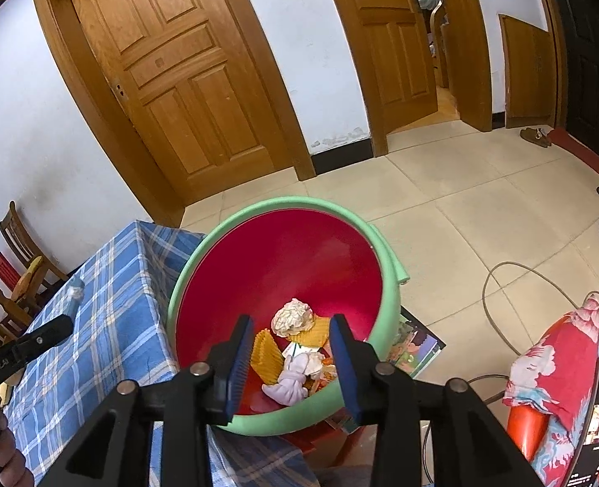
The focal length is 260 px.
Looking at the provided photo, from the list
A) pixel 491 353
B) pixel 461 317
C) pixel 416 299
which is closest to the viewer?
pixel 491 353

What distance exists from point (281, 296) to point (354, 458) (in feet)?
1.342

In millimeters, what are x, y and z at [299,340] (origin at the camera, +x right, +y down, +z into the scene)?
(0, 158, 397)

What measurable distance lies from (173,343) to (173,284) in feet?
0.647

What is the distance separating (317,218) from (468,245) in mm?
766

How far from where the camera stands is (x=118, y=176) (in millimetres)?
1114

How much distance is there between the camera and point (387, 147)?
138.2 cm

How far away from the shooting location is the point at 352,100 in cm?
111.1

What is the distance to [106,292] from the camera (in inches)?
10.81

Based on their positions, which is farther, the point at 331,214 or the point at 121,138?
the point at 121,138

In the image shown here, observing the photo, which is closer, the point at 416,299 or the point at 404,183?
the point at 416,299

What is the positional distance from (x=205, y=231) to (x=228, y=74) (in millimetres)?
873

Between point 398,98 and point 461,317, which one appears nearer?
point 461,317

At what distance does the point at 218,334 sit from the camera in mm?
315

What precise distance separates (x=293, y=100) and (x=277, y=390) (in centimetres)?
116.4

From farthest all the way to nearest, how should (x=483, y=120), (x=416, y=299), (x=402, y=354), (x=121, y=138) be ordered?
(x=483, y=120) → (x=121, y=138) → (x=416, y=299) → (x=402, y=354)

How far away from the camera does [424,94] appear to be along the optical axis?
148.4 cm

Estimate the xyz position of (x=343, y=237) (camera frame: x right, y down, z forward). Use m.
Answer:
(0.048, -0.007, 0.274)

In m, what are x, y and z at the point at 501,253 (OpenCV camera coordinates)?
(0.718, 0.025, 0.697)

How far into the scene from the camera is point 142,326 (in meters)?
0.208

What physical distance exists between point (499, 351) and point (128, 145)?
5.954 ft

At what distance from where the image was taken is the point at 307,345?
1.270 ft

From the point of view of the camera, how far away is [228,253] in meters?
0.317
